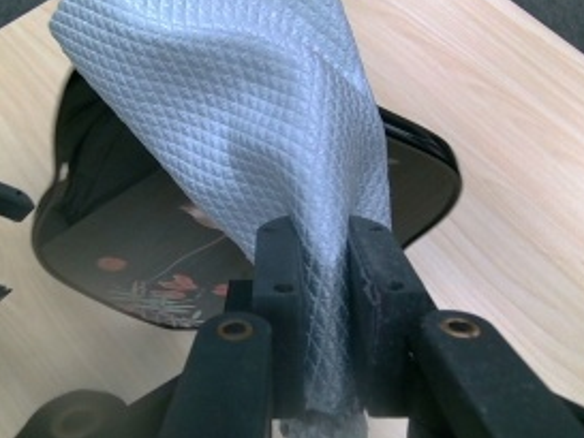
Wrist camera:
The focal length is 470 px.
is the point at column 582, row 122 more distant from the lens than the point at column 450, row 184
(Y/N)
Y
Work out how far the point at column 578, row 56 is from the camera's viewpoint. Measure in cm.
The depth at the point at column 578, row 56 is 45.1 cm.
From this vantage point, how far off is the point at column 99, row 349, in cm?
The point at column 99, row 349 appears at a camera distance of 33.6 cm.
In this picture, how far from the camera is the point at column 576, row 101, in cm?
The point at column 576, row 101 has a depth from the camera of 43.3 cm.
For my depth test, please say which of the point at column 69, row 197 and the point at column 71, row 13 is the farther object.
Of the point at column 69, row 197 and the point at column 71, row 13, the one with the larger depth is the point at column 69, row 197.
